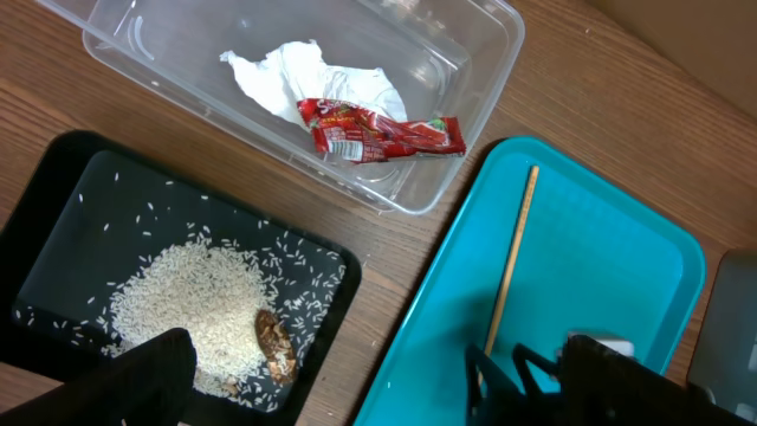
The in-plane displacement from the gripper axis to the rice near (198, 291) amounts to 16.5 cm to the left and 14.4 cm down.
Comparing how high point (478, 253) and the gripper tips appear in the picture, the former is higher.
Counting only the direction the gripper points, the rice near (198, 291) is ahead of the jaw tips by 20.9 cm.
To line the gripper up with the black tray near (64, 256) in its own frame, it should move 27.1 cm to the left and 10.4 cm down.
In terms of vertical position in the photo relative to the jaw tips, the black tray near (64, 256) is further up.
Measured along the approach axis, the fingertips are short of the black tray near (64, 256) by 20.6 cm.
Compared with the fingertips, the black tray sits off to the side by 27.1 cm to the left.
